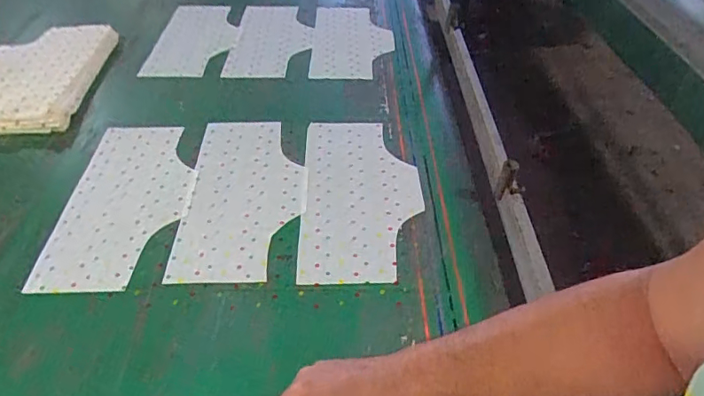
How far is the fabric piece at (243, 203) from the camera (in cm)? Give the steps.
Edge pixels: (268, 122), (222, 282)
Real size ~ 23.5 cm
Apparent size = sqrt((268 - 222)**2 + (282 - 122)**2) = 166 px
Focal length ~ 500 px
Distance = focal length * real size / apparent size = 500 * 23.5 / 166 = 70.8 cm
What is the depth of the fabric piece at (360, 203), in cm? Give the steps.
Edge pixels: (360, 122), (360, 284)
Real size ~ 22.7 cm
Apparent size = 284 - 122 = 162 px
Distance = focal length * real size / apparent size = 500 * 22.7 / 162 = 70.1 cm
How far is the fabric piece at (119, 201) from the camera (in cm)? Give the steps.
Edge pixels: (183, 128), (22, 292)
Real size ~ 32.3 cm
Apparent size = sqrt((183 - 22)**2 + (292 - 128)**2) = 230 px
Distance = focal length * real size / apparent size = 500 * 32.3 / 230 = 70.2 cm
